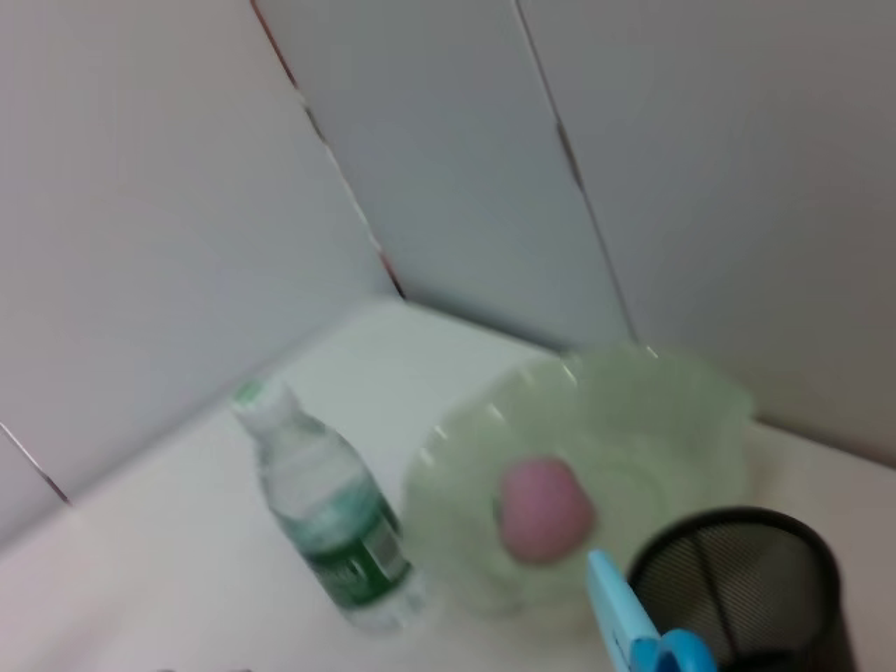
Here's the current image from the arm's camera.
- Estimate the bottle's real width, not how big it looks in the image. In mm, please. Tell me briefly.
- The real-world width of the bottle is close to 58mm.
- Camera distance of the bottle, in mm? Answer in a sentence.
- From the look of it, the bottle is 473mm from the camera.
